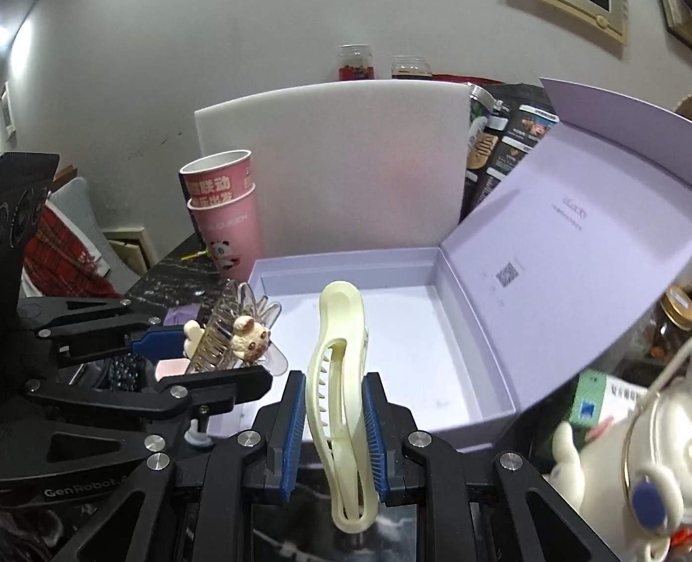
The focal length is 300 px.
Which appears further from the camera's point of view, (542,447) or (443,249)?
(443,249)

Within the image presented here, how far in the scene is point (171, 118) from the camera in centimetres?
59.7

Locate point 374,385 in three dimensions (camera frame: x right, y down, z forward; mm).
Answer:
(11, 38, 105)

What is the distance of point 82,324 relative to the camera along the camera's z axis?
0.344 feet

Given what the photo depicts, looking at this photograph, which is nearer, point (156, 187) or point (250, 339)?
point (250, 339)

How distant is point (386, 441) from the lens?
0.245 ft

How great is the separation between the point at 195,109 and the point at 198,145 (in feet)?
0.313

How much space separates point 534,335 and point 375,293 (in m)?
0.211

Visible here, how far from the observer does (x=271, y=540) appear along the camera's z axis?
0.158 meters

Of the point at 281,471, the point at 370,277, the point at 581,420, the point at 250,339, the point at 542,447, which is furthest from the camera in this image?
the point at 370,277

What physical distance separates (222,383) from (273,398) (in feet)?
0.525

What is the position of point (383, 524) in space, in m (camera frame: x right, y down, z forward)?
(0.030, 0.176, 0.168)

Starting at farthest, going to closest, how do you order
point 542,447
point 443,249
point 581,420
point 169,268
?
point 169,268
point 443,249
point 542,447
point 581,420

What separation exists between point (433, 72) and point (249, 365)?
1.689 ft

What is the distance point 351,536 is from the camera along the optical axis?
0.161 m

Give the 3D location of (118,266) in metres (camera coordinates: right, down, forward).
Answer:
(-0.773, -0.063, 0.826)

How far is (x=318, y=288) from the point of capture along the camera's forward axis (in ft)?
1.239

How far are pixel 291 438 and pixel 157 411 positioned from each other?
0.049m

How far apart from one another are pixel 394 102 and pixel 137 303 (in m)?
0.449

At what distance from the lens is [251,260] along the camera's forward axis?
1.243ft

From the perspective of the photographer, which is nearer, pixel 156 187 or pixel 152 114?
pixel 152 114

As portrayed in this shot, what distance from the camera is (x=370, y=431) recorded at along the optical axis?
0.086 meters

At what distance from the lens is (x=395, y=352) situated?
300 millimetres
